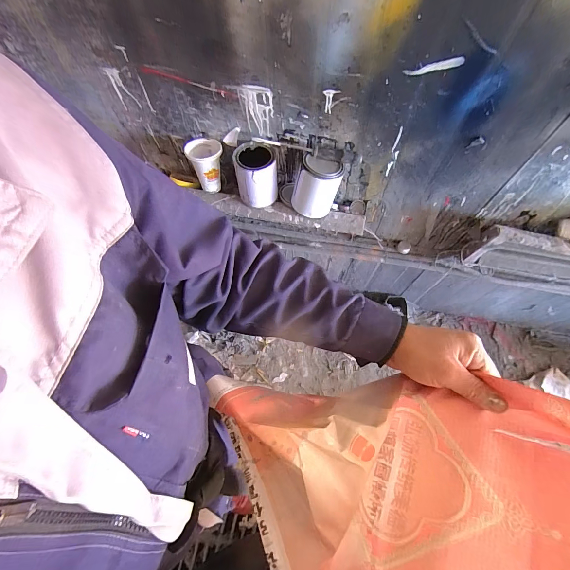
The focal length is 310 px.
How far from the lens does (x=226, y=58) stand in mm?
622

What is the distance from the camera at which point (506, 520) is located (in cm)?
28.6

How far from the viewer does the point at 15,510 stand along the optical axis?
153 mm

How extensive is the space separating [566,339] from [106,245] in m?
1.93

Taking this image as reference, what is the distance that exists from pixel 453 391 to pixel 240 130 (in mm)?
730

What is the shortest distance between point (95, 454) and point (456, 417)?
349 millimetres

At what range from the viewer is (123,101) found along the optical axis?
77.3 cm

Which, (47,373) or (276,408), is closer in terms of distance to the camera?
(47,373)

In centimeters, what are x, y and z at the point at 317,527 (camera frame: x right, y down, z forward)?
(3.6, 26.7, 33.8)

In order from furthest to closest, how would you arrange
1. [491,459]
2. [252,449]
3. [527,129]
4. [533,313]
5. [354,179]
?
[533,313]
[354,179]
[527,129]
[252,449]
[491,459]

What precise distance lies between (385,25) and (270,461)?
688mm

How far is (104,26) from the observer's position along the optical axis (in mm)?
623

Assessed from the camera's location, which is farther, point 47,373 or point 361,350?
point 361,350

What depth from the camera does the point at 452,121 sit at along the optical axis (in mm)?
626

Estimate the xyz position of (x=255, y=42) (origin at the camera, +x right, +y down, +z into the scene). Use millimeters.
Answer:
(-57, -461, 583)

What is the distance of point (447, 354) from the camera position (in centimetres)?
33.7

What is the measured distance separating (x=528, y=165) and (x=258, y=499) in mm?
838

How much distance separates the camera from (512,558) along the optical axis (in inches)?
10.67

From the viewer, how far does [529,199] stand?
2.522 feet

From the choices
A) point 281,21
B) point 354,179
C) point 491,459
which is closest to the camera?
point 491,459

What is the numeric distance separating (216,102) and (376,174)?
430mm

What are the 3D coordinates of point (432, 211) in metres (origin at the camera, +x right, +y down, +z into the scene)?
(0.425, -0.211, 0.883)
